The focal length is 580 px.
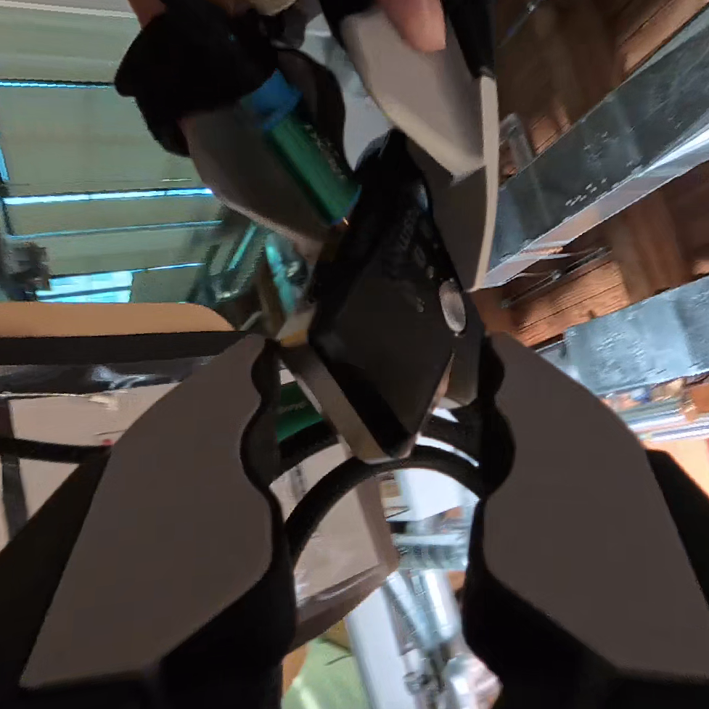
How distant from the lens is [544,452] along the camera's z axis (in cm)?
9.0

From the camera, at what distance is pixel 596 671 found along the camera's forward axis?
6.0 cm

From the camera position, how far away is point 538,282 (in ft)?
11.169

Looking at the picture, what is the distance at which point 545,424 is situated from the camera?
96 millimetres

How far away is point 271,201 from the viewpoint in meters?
0.148

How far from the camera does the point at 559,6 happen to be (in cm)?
268.8

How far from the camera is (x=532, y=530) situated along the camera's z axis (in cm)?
7.7

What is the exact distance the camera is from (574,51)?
2652 millimetres

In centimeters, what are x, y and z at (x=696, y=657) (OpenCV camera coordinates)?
(3.7, 3.3, 6.0)

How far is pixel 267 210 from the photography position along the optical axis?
0.492 ft
